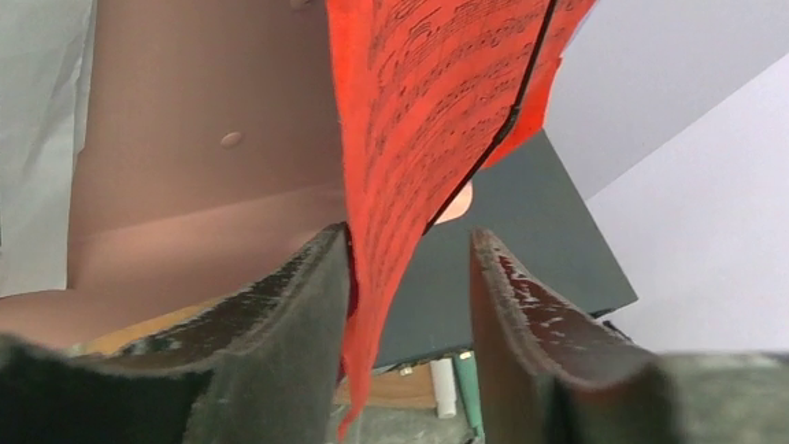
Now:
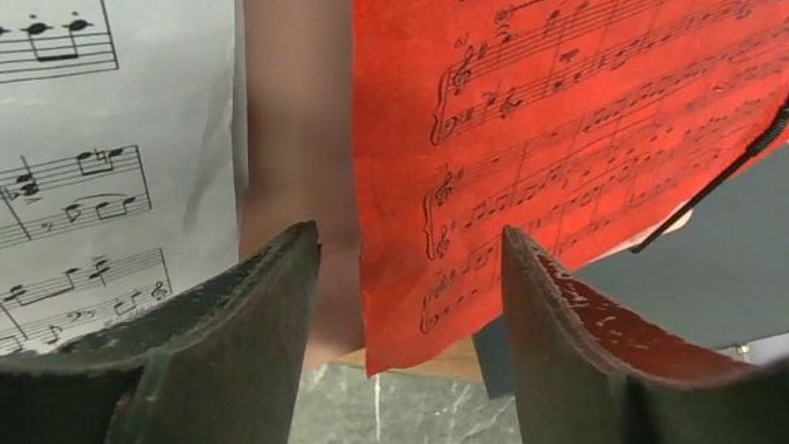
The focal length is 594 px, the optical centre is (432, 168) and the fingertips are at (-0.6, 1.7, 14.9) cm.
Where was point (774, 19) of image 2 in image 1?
[516, 47]
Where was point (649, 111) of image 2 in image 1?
[442, 121]
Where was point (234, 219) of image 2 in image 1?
[70, 171]
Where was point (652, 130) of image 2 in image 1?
[443, 135]
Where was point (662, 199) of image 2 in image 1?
[445, 187]
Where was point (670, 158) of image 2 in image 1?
[453, 154]
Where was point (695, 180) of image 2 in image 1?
[467, 170]
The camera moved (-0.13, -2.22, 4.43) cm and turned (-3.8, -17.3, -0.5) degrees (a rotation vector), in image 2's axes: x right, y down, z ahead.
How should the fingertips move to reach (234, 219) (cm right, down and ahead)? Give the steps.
Same point in image 1: (70, 171)
Lens distortion: small
Without the rotation = (70, 171) rotated by (3.8, 17.3, 0.5) degrees = (283, 131)
Shift in y = 131 - 219 = -88 px
Pixels from centre = 131 - 168 = -37 px
Depth = (focal length · move down - pixels from centre · move ahead) / shift = (594 · (-2.22) - (-37) · 4.43) / (-88) = (-1318.68 - (-163.91)) / (-88) = -1154.77 / (-88) = 13.1 cm
Right of the camera = (x - centre x) · depth / focal length = (234 - 432) · 13.1 / 594 = -4.4 cm
Down from the camera = (y - centre y) · depth / focal length = (219 - 168) · 13.1 / 594 = 1.1 cm
Offset = (right, down, depth) - fingertips = (-4.4, 1.1, 13.1) - (-0.6, 1.7, 14.9) = (-3.8, -0.6, -1.8) cm
Between the fingers? maybe
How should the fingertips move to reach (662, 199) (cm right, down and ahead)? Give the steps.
Same point in image 1: (445, 187)
Lens distortion: small
Without the rotation = (445, 187) rotated by (3.8, 17.3, 0.5) degrees = (631, 148)
Shift in y = 148 - 199 = -51 px
Pixels from centre = 148 - 168 = -20 px
Depth = (focal length · move down - pixels from centre · move ahead) / shift = (594 · (-2.22) - (-20) · 4.43) / (-51) = (-1318.68 - (-88.6)) / (-51) = -1230.08 / (-51) = 24.1 cm
Right of the camera = (x - centre x) · depth / focal length = (662 - 432) · 24.1 / 594 = 9.3 cm
Down from the camera = (y - centre y) · depth / focal length = (199 - 168) · 24.1 / 594 = 1.3 cm
Offset = (right, down, depth) - fingertips = (9.3, 1.3, 24.1) - (-0.6, 1.7, 14.9) = (9.9, -0.4, 9.2) cm
Between the fingers? no
